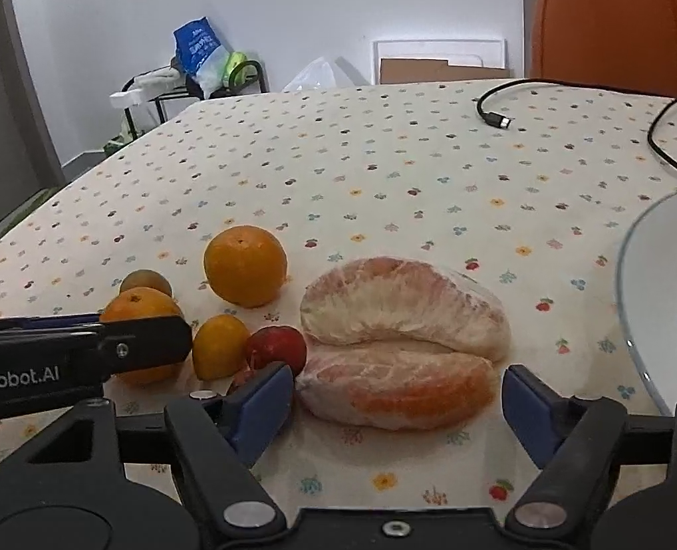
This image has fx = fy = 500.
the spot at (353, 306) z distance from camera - 20.7 cm.
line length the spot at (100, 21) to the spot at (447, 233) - 242.6 cm.
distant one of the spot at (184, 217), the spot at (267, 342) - The spot at (184, 217).
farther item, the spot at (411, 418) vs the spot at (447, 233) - The spot at (447, 233).
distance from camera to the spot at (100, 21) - 198.2 cm.
